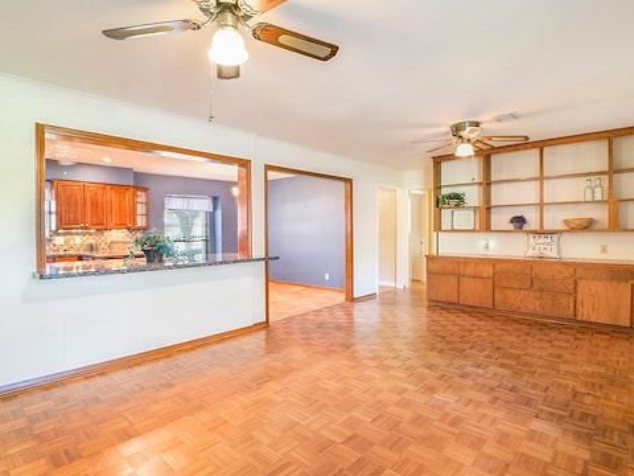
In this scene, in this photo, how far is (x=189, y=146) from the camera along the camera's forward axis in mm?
3914

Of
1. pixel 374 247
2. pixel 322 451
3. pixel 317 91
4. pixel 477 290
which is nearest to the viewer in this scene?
pixel 322 451

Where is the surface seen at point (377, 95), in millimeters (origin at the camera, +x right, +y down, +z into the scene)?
(521, -1247, 3288)

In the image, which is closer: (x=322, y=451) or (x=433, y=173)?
(x=322, y=451)

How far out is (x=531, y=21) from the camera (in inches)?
85.7

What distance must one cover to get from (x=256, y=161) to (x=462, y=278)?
3.54 m

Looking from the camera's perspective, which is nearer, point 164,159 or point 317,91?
point 317,91

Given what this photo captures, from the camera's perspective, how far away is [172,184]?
7984 mm

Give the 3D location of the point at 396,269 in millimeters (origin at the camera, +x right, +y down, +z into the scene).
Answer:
(1650, 648, 7827)

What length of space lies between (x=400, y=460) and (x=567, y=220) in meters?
4.46

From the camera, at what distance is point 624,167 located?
15.8 feet

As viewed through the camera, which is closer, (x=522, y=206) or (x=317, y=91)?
(x=317, y=91)

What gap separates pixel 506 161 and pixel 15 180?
6.02m

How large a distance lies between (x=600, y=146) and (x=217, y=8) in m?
5.24

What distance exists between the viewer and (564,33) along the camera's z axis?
2319 mm

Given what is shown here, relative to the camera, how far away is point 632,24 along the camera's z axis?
7.34 feet

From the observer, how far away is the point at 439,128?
4.38 metres

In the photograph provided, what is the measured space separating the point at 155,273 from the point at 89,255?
3992 millimetres

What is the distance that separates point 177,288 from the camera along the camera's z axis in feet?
12.5

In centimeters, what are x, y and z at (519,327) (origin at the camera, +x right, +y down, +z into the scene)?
(254, 112, 480)

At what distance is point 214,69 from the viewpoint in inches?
107

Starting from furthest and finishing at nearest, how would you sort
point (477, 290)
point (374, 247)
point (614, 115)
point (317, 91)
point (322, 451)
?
point (374, 247)
point (477, 290)
point (614, 115)
point (317, 91)
point (322, 451)

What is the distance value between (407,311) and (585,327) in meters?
2.18
